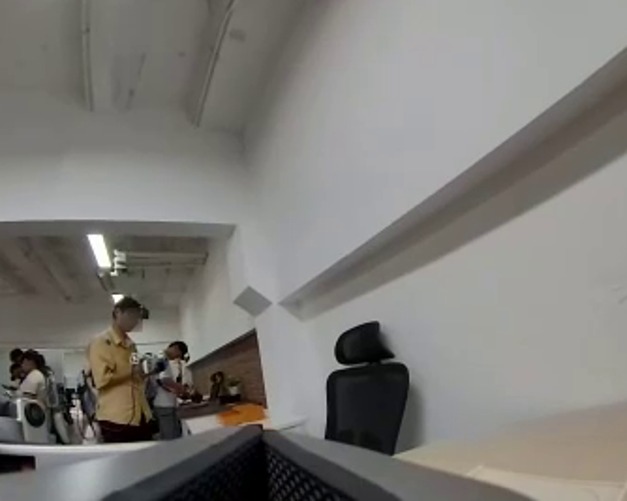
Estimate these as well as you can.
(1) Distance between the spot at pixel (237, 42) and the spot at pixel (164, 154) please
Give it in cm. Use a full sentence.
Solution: A string stretched from the spot at pixel (237, 42) to the spot at pixel (164, 154) would measure 103.3 centimeters.
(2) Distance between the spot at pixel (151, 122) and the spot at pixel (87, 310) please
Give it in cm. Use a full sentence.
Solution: A string stretched from the spot at pixel (151, 122) to the spot at pixel (87, 310) would measure 457.0 centimeters.
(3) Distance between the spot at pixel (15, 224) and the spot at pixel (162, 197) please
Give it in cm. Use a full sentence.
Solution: A string stretched from the spot at pixel (15, 224) to the spot at pixel (162, 197) would measure 107.8 centimeters.
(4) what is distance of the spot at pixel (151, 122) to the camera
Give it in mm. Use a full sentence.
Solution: The spot at pixel (151, 122) is at a depth of 2149 millimeters.
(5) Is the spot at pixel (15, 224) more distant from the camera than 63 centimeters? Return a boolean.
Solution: True
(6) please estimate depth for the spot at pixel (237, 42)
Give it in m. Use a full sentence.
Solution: The spot at pixel (237, 42) has a depth from the camera of 1.814 meters.
